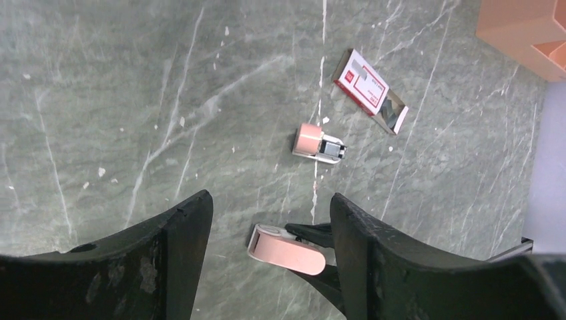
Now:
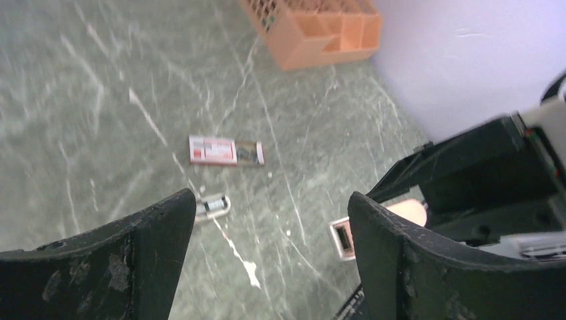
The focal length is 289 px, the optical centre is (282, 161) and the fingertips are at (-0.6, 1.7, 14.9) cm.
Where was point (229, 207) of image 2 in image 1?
[340, 159]
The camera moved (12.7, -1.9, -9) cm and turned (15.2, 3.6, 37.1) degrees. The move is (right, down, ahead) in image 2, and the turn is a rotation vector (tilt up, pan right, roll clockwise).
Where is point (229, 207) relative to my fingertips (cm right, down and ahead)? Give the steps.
In image 1: (340, 159)
Lens distortion: small
With the camera's turn undone = (340, 159) rotated by (-15.2, -3.6, -37.1) degrees = (334, 202)
Parallax in x = 334 - 229 = 105 px
Pixels from centre = 334 - 282 = 52 px
Depth = (focal length * move right - pixels from centre * move ahead) / parallax = (289 * 12.7 - 52 * (-9)) / 105 = (3670.3 - (-468)) / 105 = 4138.3 / 105 = 39.4 cm
Right of the camera = (x - centre x) * depth / focal length = (229 - 282) * 39.4 / 289 = -7.2 cm
Down from the camera = (y - centre y) * depth / focal length = (207 - 161) * 39.4 / 289 = 6.3 cm
Offset = (right, down, depth) - fingertips = (-7.2, 6.3, 39.4) - (-0.6, 1.7, 14.9) = (-6.6, 4.6, 24.5) cm
If I closed now, would that point be between the fingertips? no
